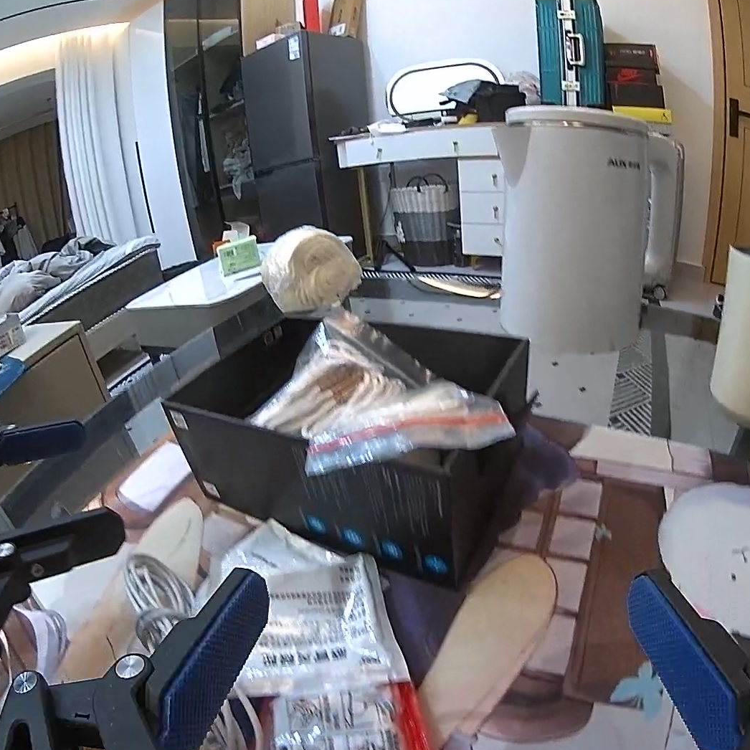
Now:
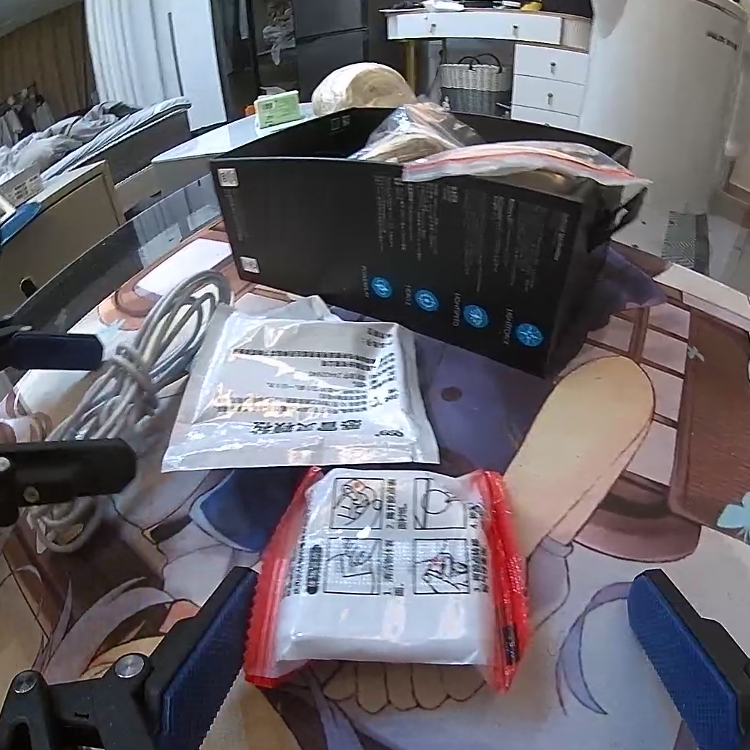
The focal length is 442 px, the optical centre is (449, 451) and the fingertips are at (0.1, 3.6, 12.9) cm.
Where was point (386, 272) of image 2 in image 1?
[316, 514]
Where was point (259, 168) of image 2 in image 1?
[201, 420]
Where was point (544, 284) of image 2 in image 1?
[436, 531]
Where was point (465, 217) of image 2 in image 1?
[365, 480]
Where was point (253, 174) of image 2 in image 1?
[197, 423]
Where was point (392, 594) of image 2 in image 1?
out of view
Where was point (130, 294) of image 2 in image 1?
[114, 499]
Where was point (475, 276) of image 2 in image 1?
[383, 522]
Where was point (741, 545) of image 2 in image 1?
[631, 713]
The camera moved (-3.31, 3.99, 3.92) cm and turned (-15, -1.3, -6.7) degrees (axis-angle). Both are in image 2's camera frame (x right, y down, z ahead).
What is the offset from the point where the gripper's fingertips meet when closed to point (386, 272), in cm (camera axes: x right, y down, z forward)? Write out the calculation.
Match in image 1: (316, 514)
Lens distortion: too large to triangulate
Depth ~ 16.0 cm
Right of the camera ~ -2.5 cm
Down from the camera ~ -7.0 cm
Offset = (right, down, depth) - fingertips = (-2.5, -7.0, 16.0) - (0.1, 3.6, 12.9) = (-2.6, -10.6, 3.1) cm
Would closing now pinch that exact spot? no
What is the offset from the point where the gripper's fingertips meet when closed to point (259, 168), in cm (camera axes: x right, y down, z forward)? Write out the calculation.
Match in image 1: (201, 420)
Lens distortion: too large to triangulate
Depth ~ 14.5 cm
Right of the camera ~ -8.0 cm
Down from the camera ~ -11.9 cm
Offset = (right, down, depth) - fingertips = (-8.0, -11.9, 14.5) - (0.1, 3.6, 12.9) = (-8.1, -15.5, 1.6) cm
Would closing now pinch that exact spot? no
